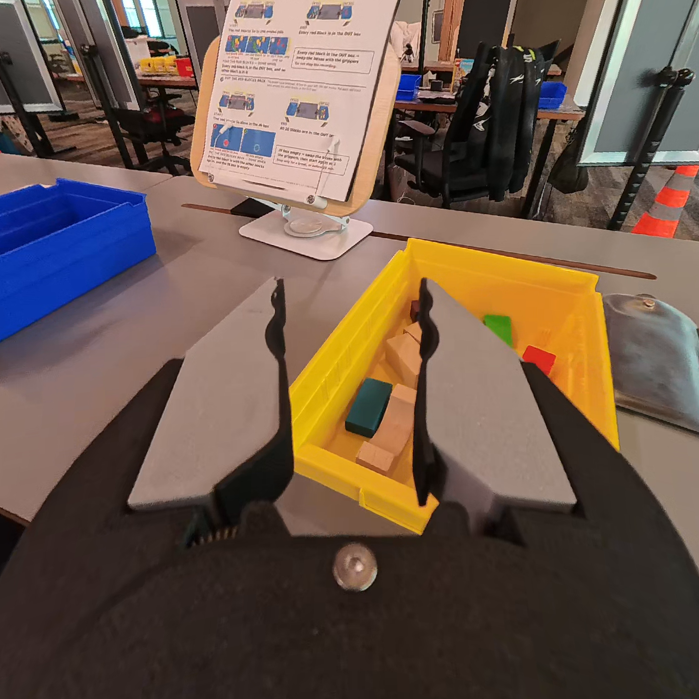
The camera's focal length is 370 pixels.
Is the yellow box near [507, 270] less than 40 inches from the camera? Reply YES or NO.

YES

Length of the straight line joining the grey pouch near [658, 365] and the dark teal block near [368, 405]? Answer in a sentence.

As the crow flies, the grey pouch near [658, 365] to the dark teal block near [368, 405] is 13.1 inches.

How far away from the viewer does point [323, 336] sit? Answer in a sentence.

The estimated depth of point [323, 336] from the camera is 18.6 inches.

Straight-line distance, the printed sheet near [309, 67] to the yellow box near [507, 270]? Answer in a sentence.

Measured in 3D, the distance from the printed sheet near [309, 67] to the yellow box near [507, 270] is 15.8 inches.

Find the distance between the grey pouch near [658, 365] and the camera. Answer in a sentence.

The photo places the grey pouch near [658, 365] at a depth of 16.2 inches.

